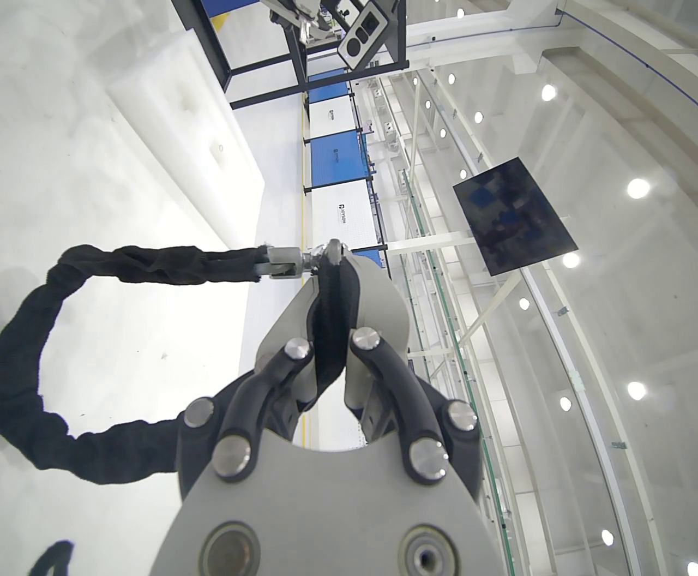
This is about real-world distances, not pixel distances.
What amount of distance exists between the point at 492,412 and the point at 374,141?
5494 millimetres

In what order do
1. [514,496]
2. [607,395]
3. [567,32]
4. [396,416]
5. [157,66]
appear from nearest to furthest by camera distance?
1. [396,416]
2. [157,66]
3. [607,395]
4. [567,32]
5. [514,496]

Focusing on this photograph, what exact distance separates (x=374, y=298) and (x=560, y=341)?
4.024 m

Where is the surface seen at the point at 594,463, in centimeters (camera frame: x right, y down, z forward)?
(290.6, 217.8, 287.7)

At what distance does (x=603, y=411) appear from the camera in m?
2.828

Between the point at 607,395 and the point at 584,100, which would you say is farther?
the point at 584,100

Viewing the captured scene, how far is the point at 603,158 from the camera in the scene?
3371 millimetres

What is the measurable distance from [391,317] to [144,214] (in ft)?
1.173

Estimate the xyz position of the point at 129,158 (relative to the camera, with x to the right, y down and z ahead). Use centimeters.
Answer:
(-25.8, -14.2, 29.5)

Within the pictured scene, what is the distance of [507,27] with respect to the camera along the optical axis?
3.264 meters

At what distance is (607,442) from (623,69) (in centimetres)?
430.8

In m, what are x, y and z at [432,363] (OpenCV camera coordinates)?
(1.649, 1.639, 5.154)

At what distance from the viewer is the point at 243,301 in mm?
537

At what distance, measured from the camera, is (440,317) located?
5061mm

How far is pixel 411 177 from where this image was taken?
530.5 centimetres

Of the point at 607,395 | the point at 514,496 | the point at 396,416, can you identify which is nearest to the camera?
the point at 396,416

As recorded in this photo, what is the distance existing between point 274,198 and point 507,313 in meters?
3.982

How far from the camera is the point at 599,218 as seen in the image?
11.073ft

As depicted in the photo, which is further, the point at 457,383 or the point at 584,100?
the point at 457,383

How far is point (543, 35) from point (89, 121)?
5.237 metres

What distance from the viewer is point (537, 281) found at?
11.492ft

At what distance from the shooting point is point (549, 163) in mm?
3904
